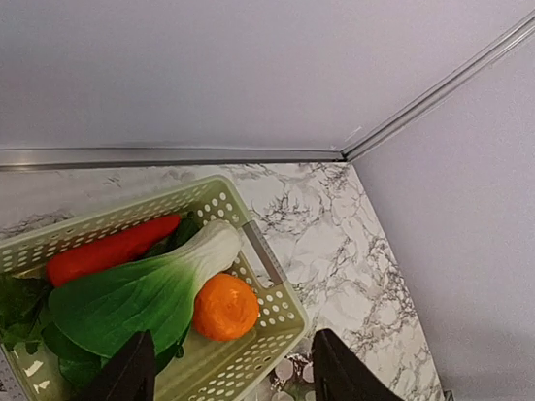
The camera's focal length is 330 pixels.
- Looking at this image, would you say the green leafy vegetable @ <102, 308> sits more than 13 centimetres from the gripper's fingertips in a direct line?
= yep
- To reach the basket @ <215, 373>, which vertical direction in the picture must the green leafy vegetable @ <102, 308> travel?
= down
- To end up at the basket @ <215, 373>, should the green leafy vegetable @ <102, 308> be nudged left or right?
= right
